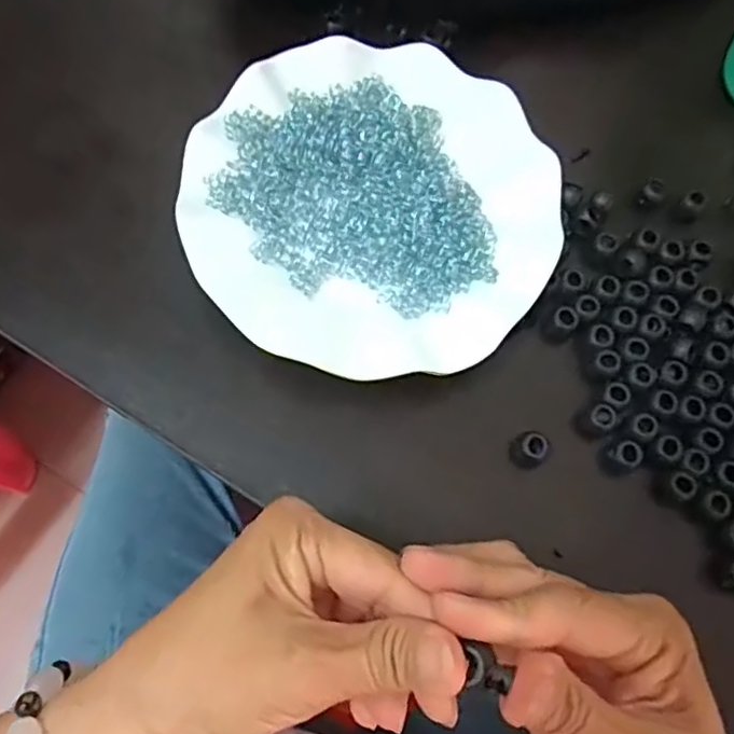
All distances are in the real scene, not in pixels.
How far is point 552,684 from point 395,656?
46mm

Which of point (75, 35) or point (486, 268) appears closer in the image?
point (486, 268)

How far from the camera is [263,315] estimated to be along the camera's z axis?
30.4cm

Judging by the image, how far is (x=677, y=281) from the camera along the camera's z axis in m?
0.336

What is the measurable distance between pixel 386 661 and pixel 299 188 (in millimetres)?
232

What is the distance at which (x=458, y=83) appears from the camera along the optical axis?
0.350 m

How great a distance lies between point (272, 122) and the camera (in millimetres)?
336

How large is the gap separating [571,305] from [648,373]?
4.9cm

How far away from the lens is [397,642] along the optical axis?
19.9 cm

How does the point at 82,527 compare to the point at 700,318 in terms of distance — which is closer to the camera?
the point at 700,318

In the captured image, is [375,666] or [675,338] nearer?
[375,666]

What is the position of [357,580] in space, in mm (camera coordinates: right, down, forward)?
(-3, 70, 211)

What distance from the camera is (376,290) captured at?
0.326 metres

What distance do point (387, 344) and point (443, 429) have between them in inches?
2.02

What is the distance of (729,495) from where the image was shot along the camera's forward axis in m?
0.302

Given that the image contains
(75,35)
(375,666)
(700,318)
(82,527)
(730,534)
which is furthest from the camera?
(82,527)

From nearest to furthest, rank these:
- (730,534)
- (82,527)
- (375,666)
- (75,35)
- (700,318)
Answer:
(375,666) < (730,534) < (700,318) < (75,35) < (82,527)

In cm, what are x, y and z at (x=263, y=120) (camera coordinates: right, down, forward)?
(-5.4, -12.8, 33.6)

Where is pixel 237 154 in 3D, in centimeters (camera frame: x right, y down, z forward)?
(-6.6, -10.8, 32.8)

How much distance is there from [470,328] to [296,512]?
13.5cm

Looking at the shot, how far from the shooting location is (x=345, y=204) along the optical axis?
0.333 meters

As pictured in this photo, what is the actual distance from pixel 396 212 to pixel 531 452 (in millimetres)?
135

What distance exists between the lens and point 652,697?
211 mm
